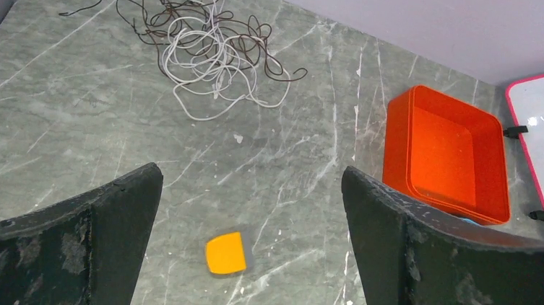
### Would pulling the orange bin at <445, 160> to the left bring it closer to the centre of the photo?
Yes.

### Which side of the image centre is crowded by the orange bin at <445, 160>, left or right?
Right.

